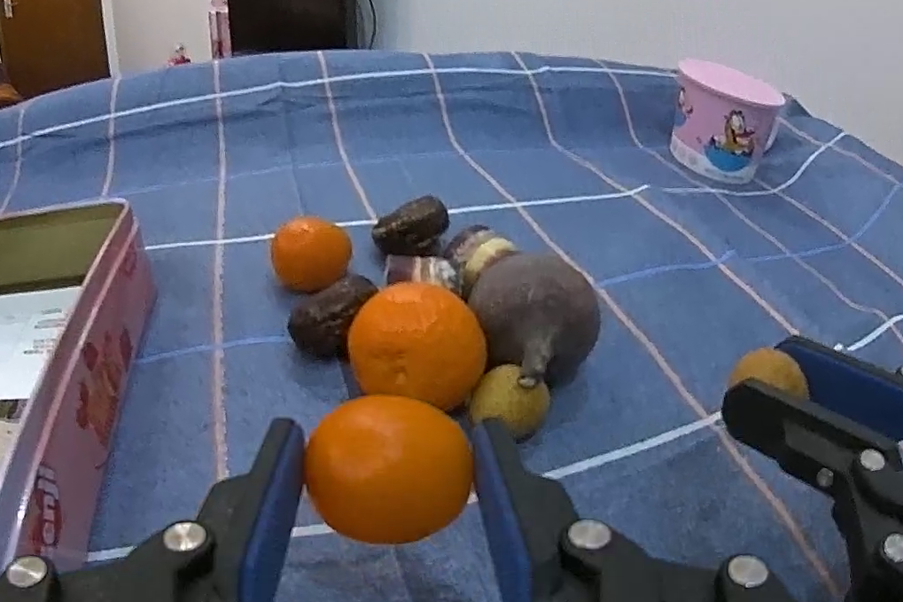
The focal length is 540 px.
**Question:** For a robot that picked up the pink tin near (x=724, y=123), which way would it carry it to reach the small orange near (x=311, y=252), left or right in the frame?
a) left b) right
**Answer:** a)

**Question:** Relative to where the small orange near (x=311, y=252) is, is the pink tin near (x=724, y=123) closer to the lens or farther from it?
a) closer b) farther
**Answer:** b)

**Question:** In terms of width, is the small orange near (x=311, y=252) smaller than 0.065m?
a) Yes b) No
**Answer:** a)

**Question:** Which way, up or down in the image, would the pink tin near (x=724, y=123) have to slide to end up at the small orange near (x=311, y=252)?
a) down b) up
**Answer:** a)

